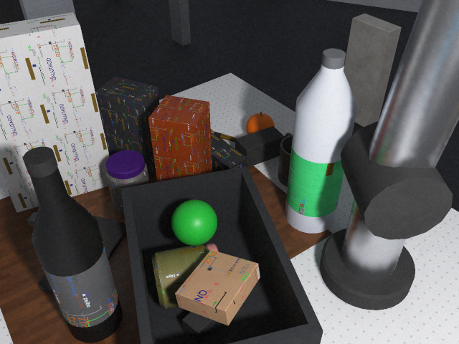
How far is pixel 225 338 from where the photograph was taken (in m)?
0.635

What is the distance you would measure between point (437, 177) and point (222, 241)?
0.364 m

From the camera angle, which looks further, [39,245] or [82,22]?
[82,22]

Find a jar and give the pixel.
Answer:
(125, 174)

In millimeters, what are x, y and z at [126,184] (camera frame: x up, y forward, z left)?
(-21, 766, 172)

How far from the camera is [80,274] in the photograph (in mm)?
542

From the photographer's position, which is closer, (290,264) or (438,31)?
(438,31)

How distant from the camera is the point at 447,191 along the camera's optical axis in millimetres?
535

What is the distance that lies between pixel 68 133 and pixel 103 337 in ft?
1.120

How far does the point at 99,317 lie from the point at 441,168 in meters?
1.635

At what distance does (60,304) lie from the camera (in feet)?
1.929

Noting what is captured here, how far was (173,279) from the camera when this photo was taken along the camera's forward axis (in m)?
0.625

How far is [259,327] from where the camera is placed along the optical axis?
648 mm

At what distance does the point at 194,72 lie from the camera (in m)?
2.477

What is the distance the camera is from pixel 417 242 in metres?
0.770

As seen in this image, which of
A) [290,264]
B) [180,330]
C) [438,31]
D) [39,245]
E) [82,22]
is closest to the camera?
[438,31]

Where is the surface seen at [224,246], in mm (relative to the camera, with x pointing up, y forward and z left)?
(-123, 761, 9)

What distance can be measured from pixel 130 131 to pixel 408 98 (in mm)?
512
